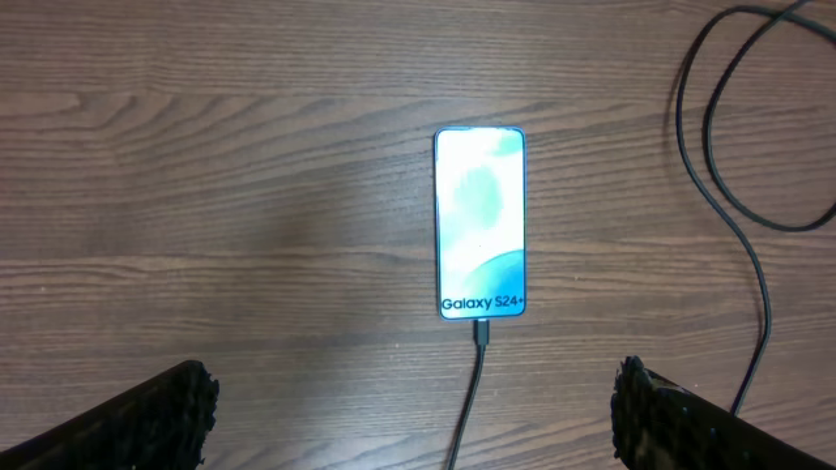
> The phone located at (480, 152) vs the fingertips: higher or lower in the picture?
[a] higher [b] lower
a
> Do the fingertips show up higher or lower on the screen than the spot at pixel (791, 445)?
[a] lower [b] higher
b
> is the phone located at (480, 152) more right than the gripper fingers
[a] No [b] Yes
b
